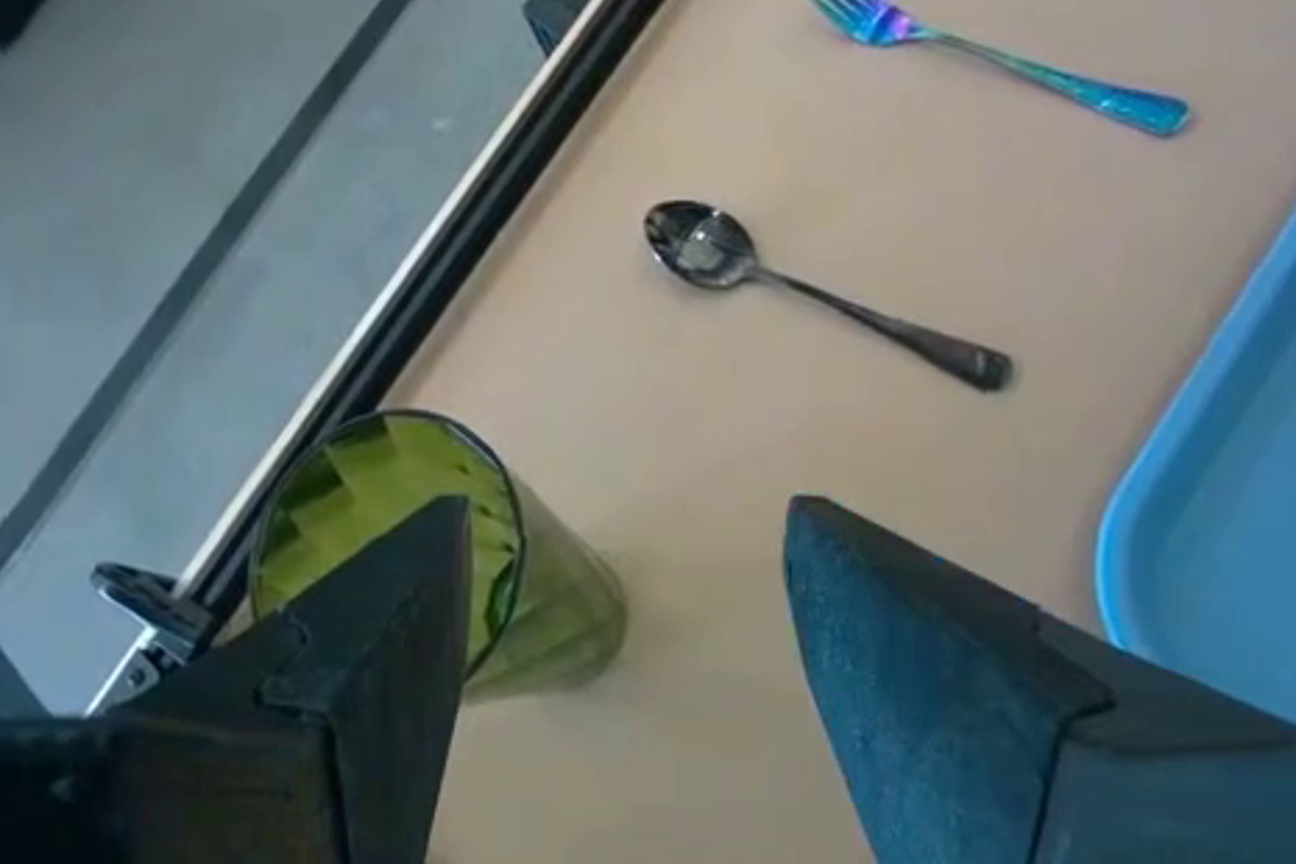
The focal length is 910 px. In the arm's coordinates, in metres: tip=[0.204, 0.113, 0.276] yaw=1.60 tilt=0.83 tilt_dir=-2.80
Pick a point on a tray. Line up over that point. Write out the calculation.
Tray: pixel (1269, 519)
Spot straight below the gripper: (809, 711)
Offset right in the image ≈ 0.168 m
Offset up in the image ≈ 0.058 m
Image right, in the arm's axes = (cos(yaw), sin(yaw)) = (cos(1.60), sin(1.60)) = (-0.029, 1.000)
Image up, in the arm's axes = (-sin(yaw), cos(yaw)) = (-1.000, -0.029)
Move = offset right × image right + offset up × image up = 0.168 × (-0.029, 1.000) + 0.058 × (-1.000, -0.029) = (-0.063, 0.166) m
New position = tip + move = (0.204, 0.113) + (-0.063, 0.166) = (0.141, 0.279) m
Length of the move = √((-0.063)² + 0.166²) = 0.178 m
Already lined up (within 0.02 m)? 0.178 ≥ 0.02, so no
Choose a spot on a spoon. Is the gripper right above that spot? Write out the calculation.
Spoon: pixel (698, 238)
Spot straight below the gripper: (809, 711)
Offset right in the image ≈ -0.023 m
Offset up in the image ≈ 0.207 m
Image right, in the arm's axes = (cos(yaw), sin(yaw)) = (cos(1.60), sin(1.60)) = (-0.029, 1.000)
Image up, in the arm's axes = (-sin(yaw), cos(yaw)) = (-1.000, -0.029)
Move = offset right × image right + offset up × image up = -0.023 × (-0.029, 1.000) + 0.207 × (-1.000, -0.029) = (-0.206, -0.029) m
New position = tip + move = (0.204, 0.113) + (-0.206, -0.029) = (-0.002, 0.084) m
Length of the move = √((-0.206)² + (-0.029)²) = 0.208 m
Lined up (within 0.02 m)? 0.208 ≥ 0.02, so no
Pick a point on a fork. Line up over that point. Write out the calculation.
Fork: pixel (879, 23)
Spot straight below the gripper: (809, 711)
Offset right in the image ≈ 0.074 m
Offset up in the image ≈ 0.316 m
Image right, in the arm's axes = (cos(yaw), sin(yaw)) = (cos(1.60), sin(1.60)) = (-0.029, 1.000)
Image up, in the arm's axes = (-sin(yaw), cos(yaw)) = (-1.000, -0.029)
Move = offset right × image right + offset up × image up = 0.074 × (-0.029, 1.000) + 0.316 × (-1.000, -0.029) = (-0.318, 0.065) m
New position = tip + move = (0.204, 0.113) + (-0.318, 0.065) = (-0.114, 0.178) m
Length of the move = √((-0.318)² + 0.065²) = 0.325 m
Already lined up (within 0.02 m)? 0.325 ≥ 0.02, so no
